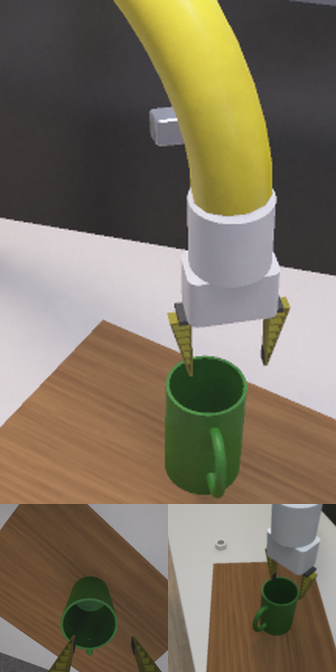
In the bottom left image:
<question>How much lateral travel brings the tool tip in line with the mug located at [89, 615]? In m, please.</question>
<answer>left by 0.022 m</answer>
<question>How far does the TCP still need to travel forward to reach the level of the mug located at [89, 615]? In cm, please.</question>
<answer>11.6 cm</answer>
